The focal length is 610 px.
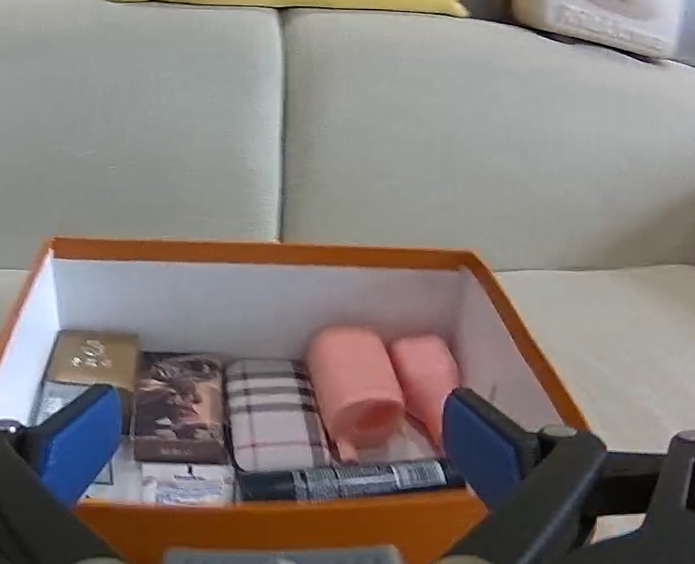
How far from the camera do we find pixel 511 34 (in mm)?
602

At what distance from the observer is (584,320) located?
524 millimetres

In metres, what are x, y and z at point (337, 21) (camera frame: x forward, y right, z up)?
(0.543, -0.007, 0.245)

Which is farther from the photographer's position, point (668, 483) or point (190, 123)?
point (190, 123)

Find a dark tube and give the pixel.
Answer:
(347, 481)

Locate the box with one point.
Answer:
(286, 522)

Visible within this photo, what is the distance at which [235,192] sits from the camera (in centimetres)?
52.6

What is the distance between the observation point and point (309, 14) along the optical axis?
0.538 meters

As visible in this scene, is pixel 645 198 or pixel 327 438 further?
pixel 645 198

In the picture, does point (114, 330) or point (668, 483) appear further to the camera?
point (114, 330)

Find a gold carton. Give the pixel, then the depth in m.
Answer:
[92,357], 0.315 m

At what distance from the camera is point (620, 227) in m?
0.641

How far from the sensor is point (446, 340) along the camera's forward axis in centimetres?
37.3

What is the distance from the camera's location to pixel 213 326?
1.108 ft

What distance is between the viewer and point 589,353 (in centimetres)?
47.4

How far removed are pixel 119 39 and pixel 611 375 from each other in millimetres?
497

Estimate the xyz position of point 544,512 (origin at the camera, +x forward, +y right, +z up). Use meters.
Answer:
(0.070, 0.025, -0.029)

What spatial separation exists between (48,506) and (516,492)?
0.196ft

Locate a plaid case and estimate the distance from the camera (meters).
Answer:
(277, 415), 0.323 meters

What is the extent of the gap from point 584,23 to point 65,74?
553 millimetres

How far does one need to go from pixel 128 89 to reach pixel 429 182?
0.947 feet
